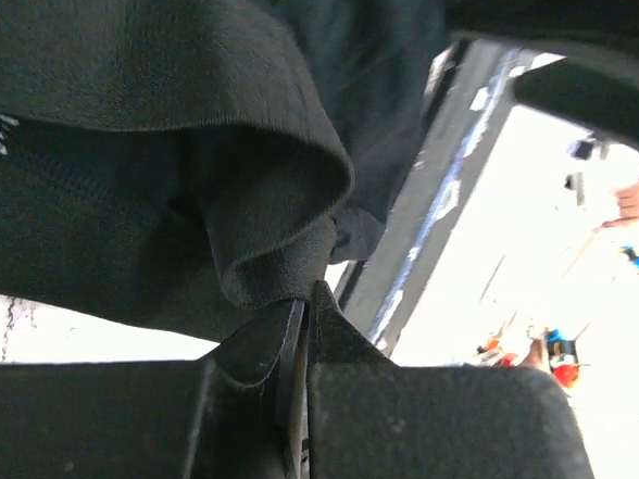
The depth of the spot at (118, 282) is 13.7 cm.
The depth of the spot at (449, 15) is 18.1 cm.
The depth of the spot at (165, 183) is 13.6 cm.
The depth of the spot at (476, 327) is 67.5 cm.
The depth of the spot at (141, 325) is 15.1 cm.
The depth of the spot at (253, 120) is 10.4 cm.
